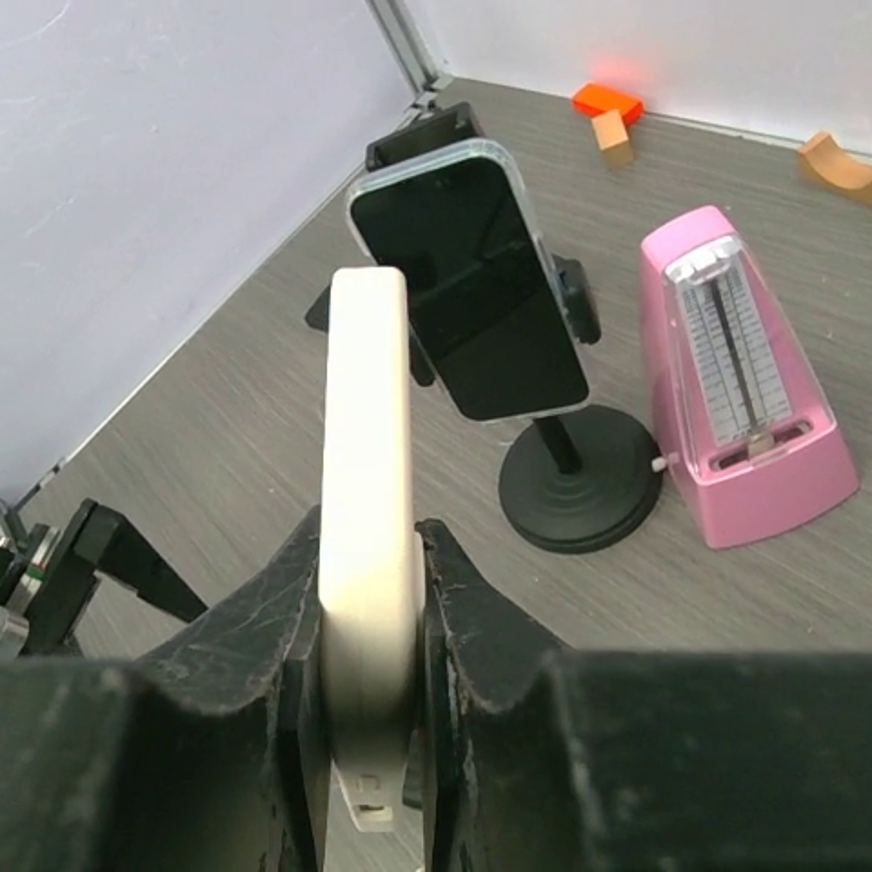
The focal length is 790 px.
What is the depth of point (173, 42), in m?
0.798
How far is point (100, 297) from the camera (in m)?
0.871
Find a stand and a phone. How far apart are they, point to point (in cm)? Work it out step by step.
Stand: at (578, 489), depth ≈ 52.6 cm
Phone: at (438, 209), depth ≈ 32.5 cm
Gap in the image plane ≈ 16.6 cm
Depth gap = 52.6 − 32.5 = 20.1 cm
Distance = √(gap in the image plane² + depth gap²) = √(16.6² + 20.1²) = 26.1 cm
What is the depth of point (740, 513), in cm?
45.1
